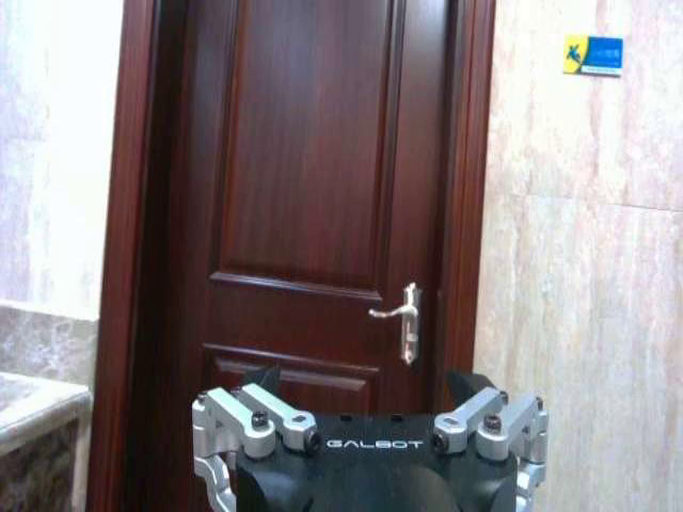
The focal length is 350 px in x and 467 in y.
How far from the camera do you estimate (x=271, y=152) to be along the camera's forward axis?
0.879m

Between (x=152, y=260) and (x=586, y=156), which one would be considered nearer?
(x=586, y=156)

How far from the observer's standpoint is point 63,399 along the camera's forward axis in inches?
27.85

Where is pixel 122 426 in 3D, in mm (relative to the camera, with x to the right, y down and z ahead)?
(-503, 279, 770)

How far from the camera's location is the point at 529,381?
0.730 meters

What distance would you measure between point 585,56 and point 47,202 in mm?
1238

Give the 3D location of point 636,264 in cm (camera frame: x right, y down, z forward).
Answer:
(61.1, 0.7, 72.7)

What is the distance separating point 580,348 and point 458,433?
2.480 ft

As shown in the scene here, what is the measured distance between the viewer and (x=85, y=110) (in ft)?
2.640

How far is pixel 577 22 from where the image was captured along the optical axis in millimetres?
752

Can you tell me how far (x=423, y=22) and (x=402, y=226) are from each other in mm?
388

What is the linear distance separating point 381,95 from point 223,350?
621 millimetres

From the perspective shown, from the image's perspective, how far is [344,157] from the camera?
869 millimetres

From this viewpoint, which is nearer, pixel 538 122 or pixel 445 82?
pixel 538 122

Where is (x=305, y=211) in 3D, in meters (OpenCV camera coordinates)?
(-0.103, -0.091, 0.868)

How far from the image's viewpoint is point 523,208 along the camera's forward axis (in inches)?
29.33

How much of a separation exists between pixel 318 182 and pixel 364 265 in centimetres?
19.2

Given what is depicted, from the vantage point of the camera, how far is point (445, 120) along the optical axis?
0.827m

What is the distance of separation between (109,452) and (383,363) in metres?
0.633

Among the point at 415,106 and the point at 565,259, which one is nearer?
the point at 565,259

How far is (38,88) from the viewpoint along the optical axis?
0.812m
